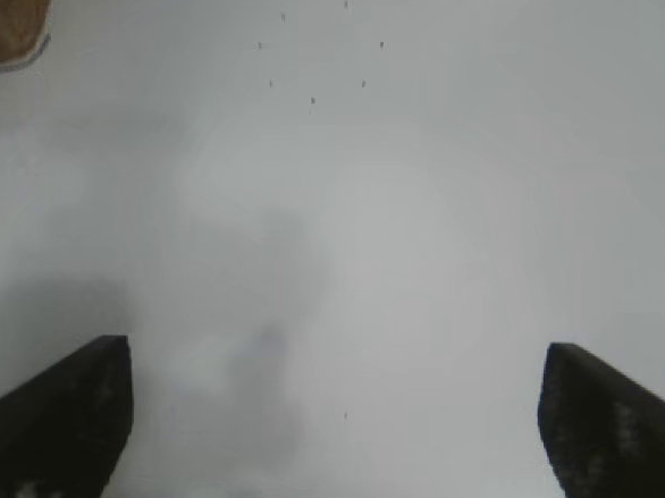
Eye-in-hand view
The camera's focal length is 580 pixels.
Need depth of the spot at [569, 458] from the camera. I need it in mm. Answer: 111
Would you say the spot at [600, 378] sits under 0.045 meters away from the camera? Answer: No
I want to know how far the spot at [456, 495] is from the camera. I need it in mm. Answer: 303
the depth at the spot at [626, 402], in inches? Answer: 3.7
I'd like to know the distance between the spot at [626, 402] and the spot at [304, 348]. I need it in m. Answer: 0.247
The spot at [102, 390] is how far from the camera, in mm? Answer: 107
